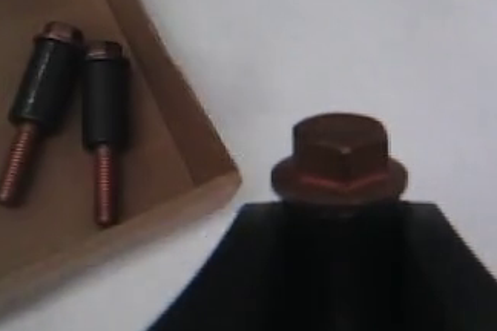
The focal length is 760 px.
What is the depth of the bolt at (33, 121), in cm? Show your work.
Real span ≈ 7.2 cm
Edge pixels: (5, 204), (67, 24)
Apparent span = √((67 - 5)² + (204 - 24)²) = 190 px
Distance from the camera = focal length × real span / apparent span = 760 × 7.2 / 190 = 28.8 cm
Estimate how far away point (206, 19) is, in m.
0.351
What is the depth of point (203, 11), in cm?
35.2
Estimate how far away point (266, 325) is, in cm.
9.2
